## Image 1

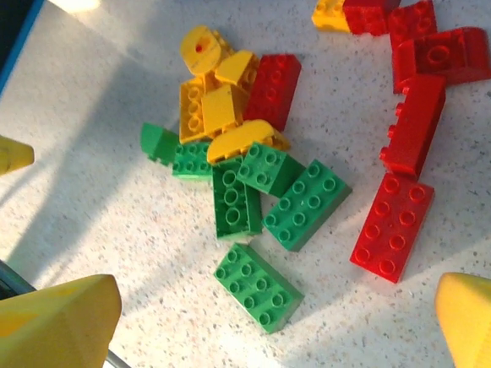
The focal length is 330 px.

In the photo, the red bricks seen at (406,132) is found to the right of the gripper.
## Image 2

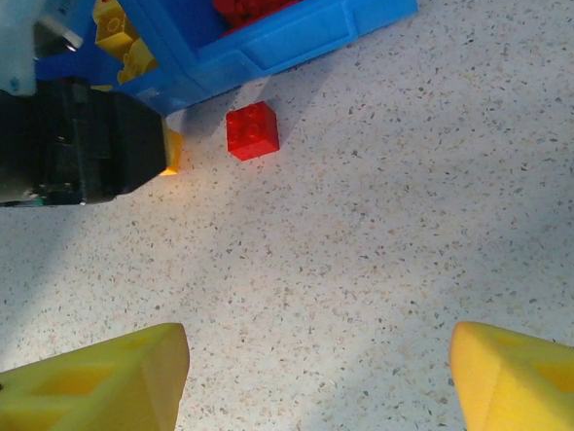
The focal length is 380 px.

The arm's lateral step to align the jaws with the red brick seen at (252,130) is 4 cm left.
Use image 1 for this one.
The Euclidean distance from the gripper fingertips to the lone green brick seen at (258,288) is 15 cm.
